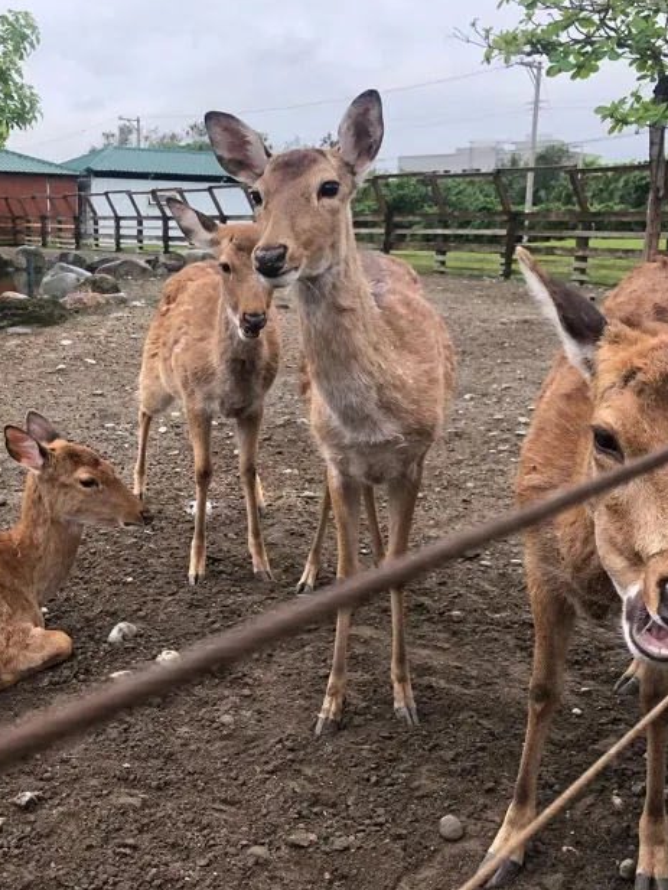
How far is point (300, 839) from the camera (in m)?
2.789
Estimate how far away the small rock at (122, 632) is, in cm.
402.0
